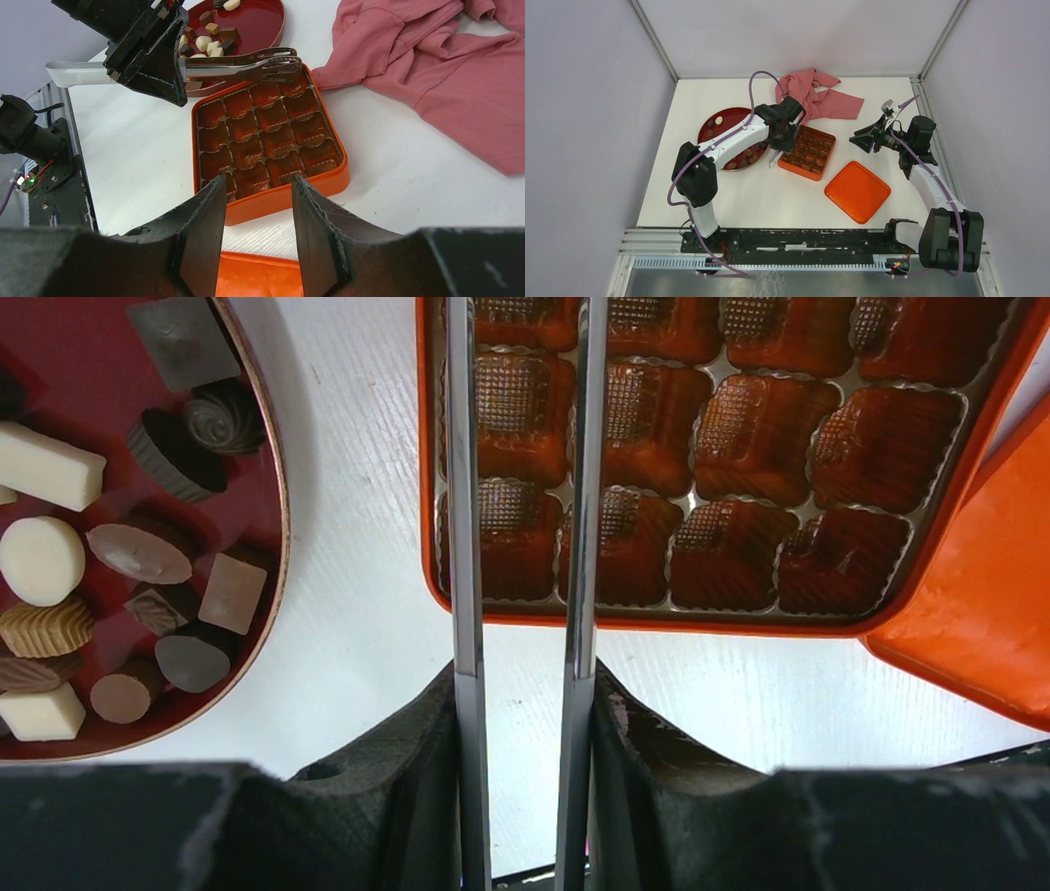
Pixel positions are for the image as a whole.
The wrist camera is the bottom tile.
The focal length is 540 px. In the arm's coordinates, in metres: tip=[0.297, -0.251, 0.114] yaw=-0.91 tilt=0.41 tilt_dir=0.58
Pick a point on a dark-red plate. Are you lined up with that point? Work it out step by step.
Dark-red plate: pixel (94, 384)
Spot straight below the gripper: (522, 580)
Offset right in the picture ≈ -0.157 m
Offset up in the picture ≈ 0.065 m
Picture right, in the arm's axes = (cos(yaw), sin(yaw)) = (cos(-0.91), sin(-0.91)) = (0.614, -0.790)
Picture up, in the arm's axes = (-sin(yaw), cos(yaw)) = (0.790, 0.614)
Move = offset right × picture right + offset up × picture up = -0.157 × (0.614, -0.790) + 0.065 × (0.790, 0.614) = (-0.045, 0.164) m
Target = tip + move = (0.297, -0.251) + (-0.045, 0.164) = (0.252, -0.087) m
Distance to move = √((-0.045)² + 0.164²) = 0.170 m
Lined up (within 0.02 m)? 0.170 ≥ 0.02, so no
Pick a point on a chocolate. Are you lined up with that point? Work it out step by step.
Chocolate: pixel (138, 553)
Spot straight below the gripper: (522, 580)
Offset right in the picture ≈ -0.154 m
Offset up in the picture ≈ 0.003 m
Picture right, in the arm's axes = (cos(yaw), sin(yaw)) = (cos(-0.91), sin(-0.91)) = (0.614, -0.790)
Picture up, in the arm's axes = (-sin(yaw), cos(yaw)) = (0.790, 0.614)
Move = offset right × picture right + offset up × picture up = -0.154 × (0.614, -0.790) + 0.003 × (0.790, 0.614) = (-0.092, 0.124) m
Target = tip + move = (0.297, -0.251) + (-0.092, 0.124) = (0.205, -0.127) m
Distance to move = √((-0.092)² + 0.124²) = 0.154 m
Lined up (within 0.02 m)? 0.154 ≥ 0.02, so no
